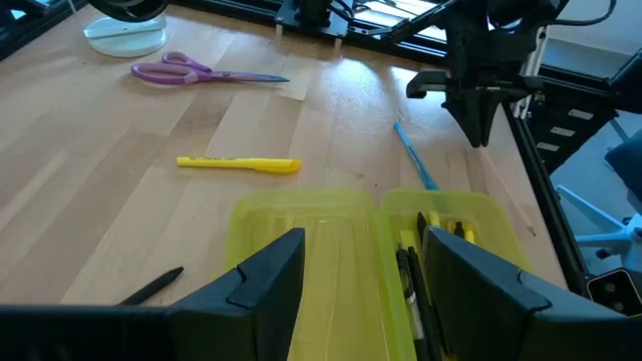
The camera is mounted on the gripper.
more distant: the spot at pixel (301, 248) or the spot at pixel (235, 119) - the spot at pixel (235, 119)
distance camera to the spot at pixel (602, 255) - 55 in
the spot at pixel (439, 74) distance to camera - 17 in
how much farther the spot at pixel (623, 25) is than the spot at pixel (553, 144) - 77 in
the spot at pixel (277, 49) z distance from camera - 22 in
